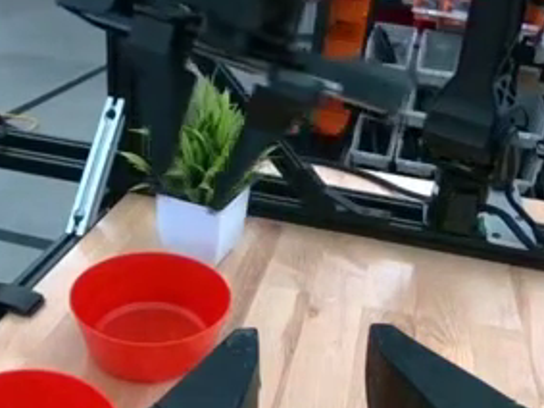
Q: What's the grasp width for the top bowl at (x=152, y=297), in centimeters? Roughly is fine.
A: 11 cm
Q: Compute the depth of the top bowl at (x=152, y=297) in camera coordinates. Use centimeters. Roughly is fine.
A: 52 cm
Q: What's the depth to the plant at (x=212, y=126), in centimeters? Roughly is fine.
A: 52 cm
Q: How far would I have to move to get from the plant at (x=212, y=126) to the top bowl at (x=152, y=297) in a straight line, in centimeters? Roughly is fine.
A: 15 cm
